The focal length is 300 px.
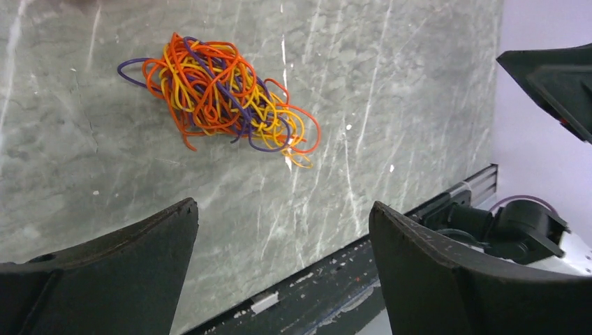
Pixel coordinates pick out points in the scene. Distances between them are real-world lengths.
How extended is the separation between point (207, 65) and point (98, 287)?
13.5 centimetres

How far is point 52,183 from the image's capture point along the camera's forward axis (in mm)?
159

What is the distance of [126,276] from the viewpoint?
86 millimetres

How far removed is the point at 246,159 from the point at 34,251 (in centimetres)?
13.9

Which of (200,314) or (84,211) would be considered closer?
(84,211)

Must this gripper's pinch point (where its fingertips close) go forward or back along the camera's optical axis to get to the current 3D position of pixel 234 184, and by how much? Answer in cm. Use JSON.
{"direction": "forward", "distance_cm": 8.7}

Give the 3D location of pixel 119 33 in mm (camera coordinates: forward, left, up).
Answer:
(171, 101, 78)

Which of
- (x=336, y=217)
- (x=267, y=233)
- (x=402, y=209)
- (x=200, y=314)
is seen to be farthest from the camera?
(x=402, y=209)

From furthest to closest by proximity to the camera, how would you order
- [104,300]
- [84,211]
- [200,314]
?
[200,314] → [84,211] → [104,300]

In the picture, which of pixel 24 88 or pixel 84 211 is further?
pixel 84 211

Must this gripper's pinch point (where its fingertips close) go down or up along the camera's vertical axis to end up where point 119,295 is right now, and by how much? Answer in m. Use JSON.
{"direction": "down", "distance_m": 0.017}

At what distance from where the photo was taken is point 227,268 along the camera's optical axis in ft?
0.79

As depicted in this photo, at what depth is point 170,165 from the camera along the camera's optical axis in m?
0.20

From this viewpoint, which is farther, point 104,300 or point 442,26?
point 442,26

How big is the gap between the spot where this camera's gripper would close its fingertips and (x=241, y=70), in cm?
9.0

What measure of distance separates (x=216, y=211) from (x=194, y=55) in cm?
11.3

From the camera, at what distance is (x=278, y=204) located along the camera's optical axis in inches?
10.59

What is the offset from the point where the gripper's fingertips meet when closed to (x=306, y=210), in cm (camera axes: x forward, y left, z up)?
(14.5, -1.7, -2.2)

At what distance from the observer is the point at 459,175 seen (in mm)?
561

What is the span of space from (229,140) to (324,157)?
109mm

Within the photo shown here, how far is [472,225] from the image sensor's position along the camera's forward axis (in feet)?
1.56

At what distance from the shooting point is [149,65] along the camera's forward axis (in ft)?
0.60

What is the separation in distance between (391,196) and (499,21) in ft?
1.61

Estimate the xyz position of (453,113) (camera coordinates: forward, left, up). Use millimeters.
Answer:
(504, -266, 94)

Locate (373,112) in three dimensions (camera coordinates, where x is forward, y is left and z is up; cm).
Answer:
(34.7, -9.0, 6.6)

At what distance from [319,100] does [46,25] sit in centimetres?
20.1

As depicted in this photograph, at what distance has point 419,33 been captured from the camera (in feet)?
1.30
